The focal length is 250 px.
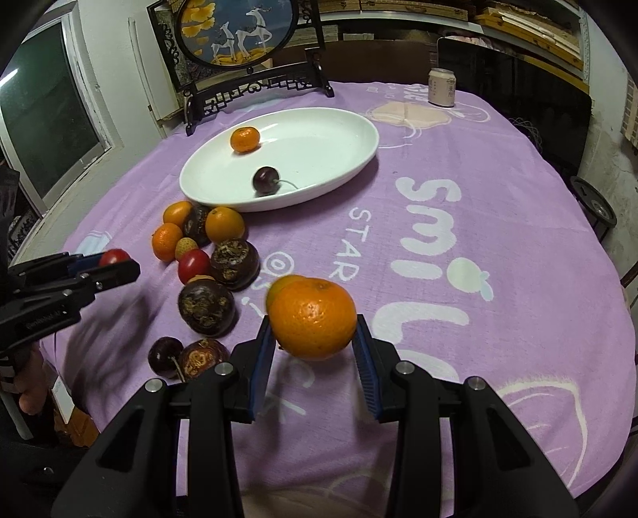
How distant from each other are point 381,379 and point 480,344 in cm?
10.6

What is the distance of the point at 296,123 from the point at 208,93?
369mm

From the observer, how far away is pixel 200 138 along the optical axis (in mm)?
463

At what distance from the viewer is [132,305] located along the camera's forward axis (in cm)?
18.8

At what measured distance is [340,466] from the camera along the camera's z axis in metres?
0.097

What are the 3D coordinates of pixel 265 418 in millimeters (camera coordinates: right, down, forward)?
(-30, 94, 122)

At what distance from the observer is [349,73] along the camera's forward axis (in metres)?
0.960

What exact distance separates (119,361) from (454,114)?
635 mm

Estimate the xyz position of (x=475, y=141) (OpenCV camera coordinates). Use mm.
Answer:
(251, -187, 293)

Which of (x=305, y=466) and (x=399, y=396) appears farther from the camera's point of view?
(x=305, y=466)

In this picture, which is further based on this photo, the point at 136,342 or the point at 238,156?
the point at 238,156

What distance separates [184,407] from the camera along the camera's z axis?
59 millimetres

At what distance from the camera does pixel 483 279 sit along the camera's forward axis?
0.158 meters

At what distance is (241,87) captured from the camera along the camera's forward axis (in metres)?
0.510

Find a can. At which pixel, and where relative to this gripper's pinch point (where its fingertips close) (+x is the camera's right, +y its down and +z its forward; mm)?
(442, 88), offset (275, -414, 258)

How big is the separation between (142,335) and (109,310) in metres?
0.072

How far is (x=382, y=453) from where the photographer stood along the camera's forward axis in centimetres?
9.9

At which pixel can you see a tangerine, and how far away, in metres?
[313, 319], 0.099 metres

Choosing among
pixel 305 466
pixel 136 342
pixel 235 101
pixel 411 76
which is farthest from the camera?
pixel 411 76
